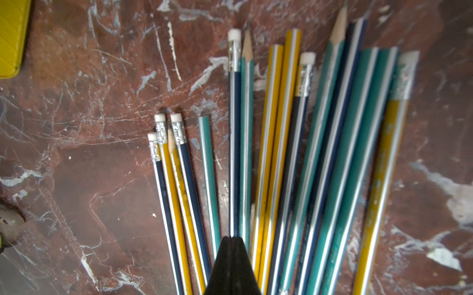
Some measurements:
- the teal-green pencil @ (204,126) offset from the jaw tips along pointing direction: 4.1 cm.
- the teal pencil @ (386,56) offset from the jaw tips along pointing direction: 2.1 cm.
- required lateral move for the teal-green pencil @ (204,126): Left.
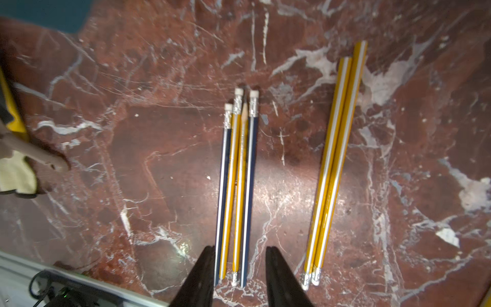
- the yellow pencil @ (243,148) offset from the jaw tips along pointing direction: 7.5 cm.
